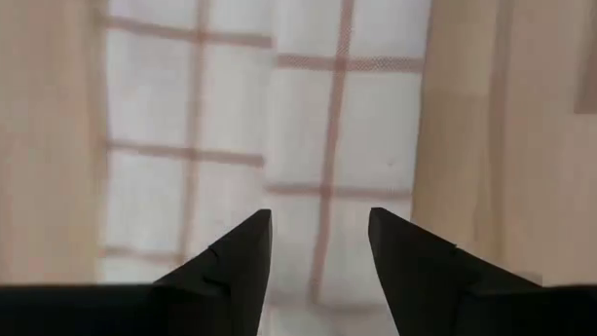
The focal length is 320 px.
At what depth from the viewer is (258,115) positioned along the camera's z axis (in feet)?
0.554

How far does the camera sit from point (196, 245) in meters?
0.184

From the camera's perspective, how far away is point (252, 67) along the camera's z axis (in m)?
0.166

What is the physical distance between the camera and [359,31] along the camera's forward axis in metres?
0.157

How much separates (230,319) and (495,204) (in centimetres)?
16.2

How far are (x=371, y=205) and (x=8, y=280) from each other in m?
0.231

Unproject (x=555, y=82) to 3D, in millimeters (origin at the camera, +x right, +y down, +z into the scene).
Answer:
(128, -43, 157)

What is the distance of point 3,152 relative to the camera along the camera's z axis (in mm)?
183

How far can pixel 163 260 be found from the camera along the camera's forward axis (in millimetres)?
187

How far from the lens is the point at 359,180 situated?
0.542ft

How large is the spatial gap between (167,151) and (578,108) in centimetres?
21.5

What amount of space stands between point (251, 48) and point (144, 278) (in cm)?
14.9

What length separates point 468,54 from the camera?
0.517 ft

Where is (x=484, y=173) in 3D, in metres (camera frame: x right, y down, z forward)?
(0.098, 0.003, 0.167)

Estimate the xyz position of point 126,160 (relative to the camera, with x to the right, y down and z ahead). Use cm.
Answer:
(-9.8, -0.4, 17.8)

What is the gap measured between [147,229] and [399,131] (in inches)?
6.01

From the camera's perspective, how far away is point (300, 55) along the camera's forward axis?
0.160m

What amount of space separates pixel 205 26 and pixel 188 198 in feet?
0.306
